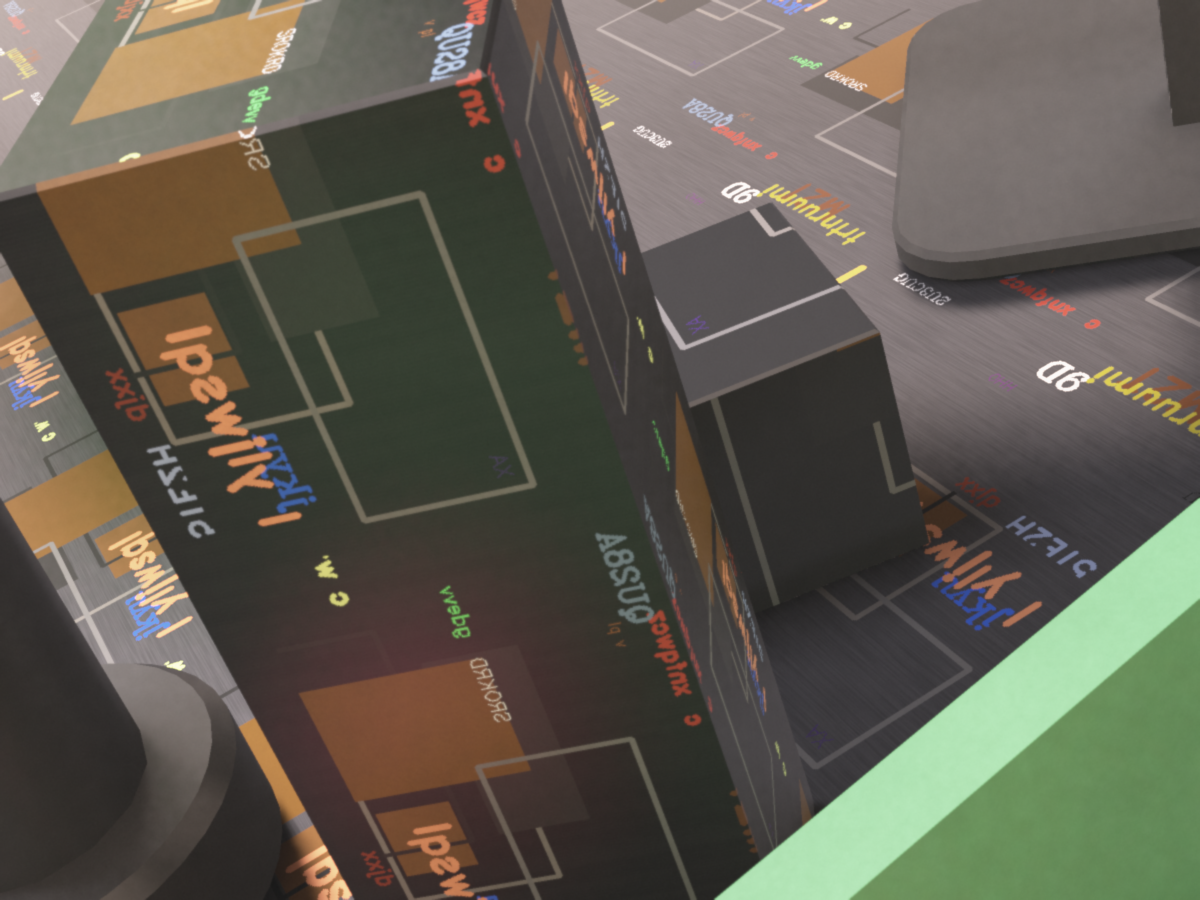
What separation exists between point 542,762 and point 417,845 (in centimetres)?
2.9

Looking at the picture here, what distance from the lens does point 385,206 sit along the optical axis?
0.751ft

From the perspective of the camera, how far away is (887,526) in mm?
434

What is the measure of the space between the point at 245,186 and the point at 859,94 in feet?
1.447

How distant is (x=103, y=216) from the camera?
231 millimetres

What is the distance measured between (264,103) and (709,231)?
9.53 inches

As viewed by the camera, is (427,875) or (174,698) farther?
(174,698)

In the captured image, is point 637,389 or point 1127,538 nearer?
point 637,389

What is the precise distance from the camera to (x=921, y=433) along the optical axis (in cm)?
47.6

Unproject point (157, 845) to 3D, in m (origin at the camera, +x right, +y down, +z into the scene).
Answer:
(-0.091, 0.082, 0.380)

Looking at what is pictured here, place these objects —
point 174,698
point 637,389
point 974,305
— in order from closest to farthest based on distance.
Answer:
point 637,389
point 174,698
point 974,305

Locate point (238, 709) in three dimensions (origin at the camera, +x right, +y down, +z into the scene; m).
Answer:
(-0.091, 0.066, 0.465)

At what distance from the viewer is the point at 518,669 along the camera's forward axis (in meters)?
0.274

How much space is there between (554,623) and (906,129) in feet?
1.177

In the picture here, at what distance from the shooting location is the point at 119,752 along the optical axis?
0.392 meters

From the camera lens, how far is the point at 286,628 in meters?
0.271

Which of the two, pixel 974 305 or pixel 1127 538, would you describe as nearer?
pixel 1127 538

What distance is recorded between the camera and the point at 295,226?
9.09 inches

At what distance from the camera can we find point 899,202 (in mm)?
552

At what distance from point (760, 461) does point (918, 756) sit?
19.3 centimetres

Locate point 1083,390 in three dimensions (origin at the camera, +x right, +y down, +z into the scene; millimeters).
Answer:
(124, -15, 471)

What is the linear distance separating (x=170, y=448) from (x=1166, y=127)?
380 millimetres

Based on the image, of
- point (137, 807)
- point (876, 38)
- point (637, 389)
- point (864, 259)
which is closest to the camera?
point (637, 389)
